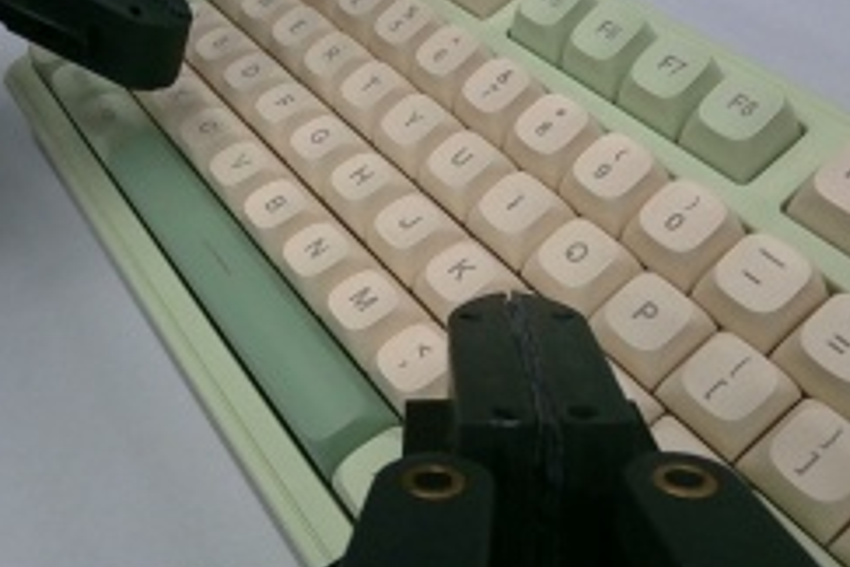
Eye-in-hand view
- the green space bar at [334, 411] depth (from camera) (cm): 14.8
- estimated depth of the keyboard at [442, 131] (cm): 17.9
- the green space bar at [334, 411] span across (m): 0.017
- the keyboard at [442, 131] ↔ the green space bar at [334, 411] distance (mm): 72
